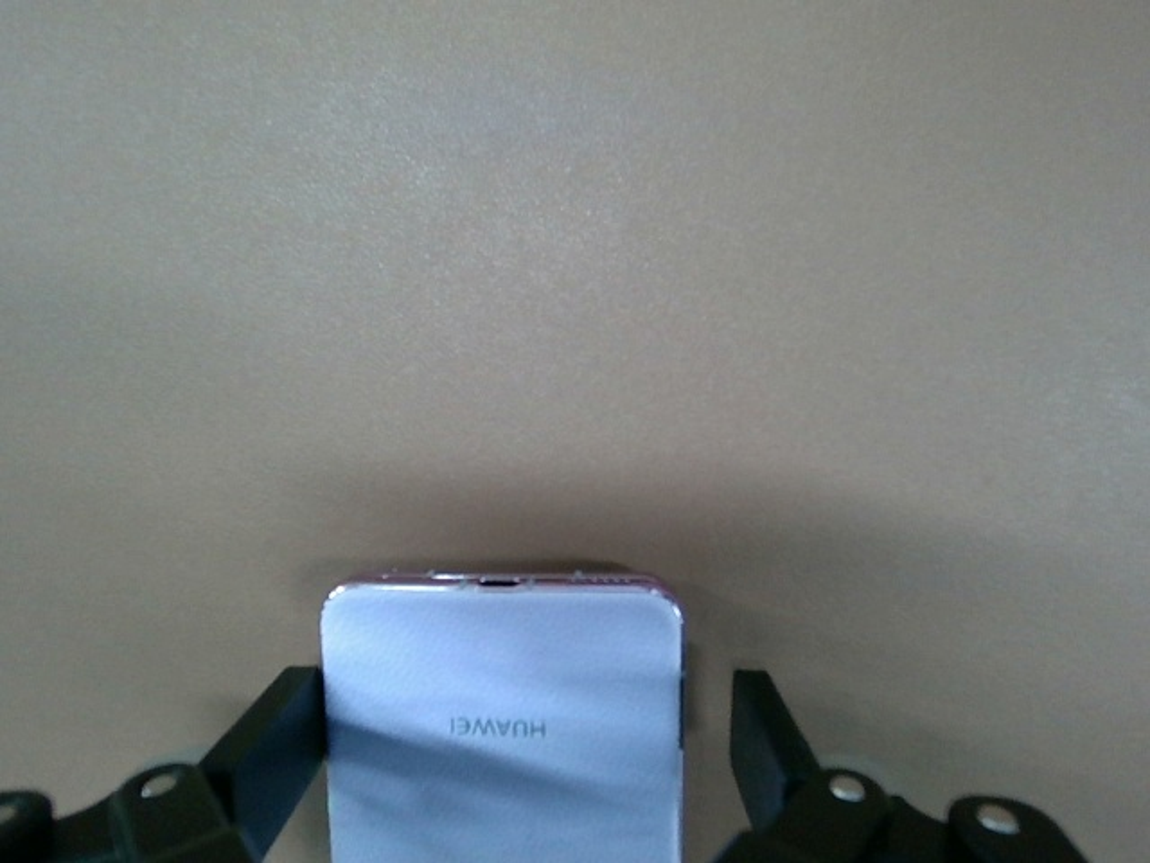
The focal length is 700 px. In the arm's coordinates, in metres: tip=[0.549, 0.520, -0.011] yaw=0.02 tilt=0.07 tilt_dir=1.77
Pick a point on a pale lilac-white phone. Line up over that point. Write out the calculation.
Pale lilac-white phone: pixel (504, 711)
Where the gripper would land: (533, 687)
Gap right in the picture: about -0.004 m
Gap up in the picture: about 0.006 m (measured parallel to the ground, though from here the point appears below the landing spot)
Picture right, in the arm's axes = (cos(yaw), sin(yaw)) = (cos(0.02), sin(0.02)) = (1.000, 0.020)
Picture up, in the arm's axes = (-sin(yaw), cos(yaw)) = (-0.020, 1.000)
Move = gap right * picture right + gap up * picture up = -0.004 * (1.000, 0.020) + 0.006 * (-0.020, 1.000) = (-0.004, 0.006) m
New position = tip + move = (0.549, 0.520) + (-0.004, 0.006) = (0.545, 0.526) m
Distance to move = sqrt((-0.004)^2 + 0.006^2) = 0.007 m
Lined up before moving (within 0.02 m)? 0.007 < 0.02, so yes
